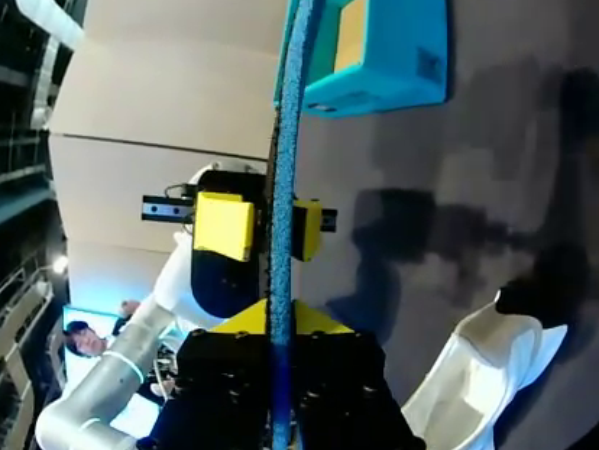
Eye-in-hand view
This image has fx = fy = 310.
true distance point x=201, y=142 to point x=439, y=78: 139.5 cm
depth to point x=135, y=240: 175.7 cm
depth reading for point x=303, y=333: 9.2 cm
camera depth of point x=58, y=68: 409.5 cm
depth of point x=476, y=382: 24.7 cm
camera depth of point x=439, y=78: 33.7 cm
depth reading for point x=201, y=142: 151.5 cm
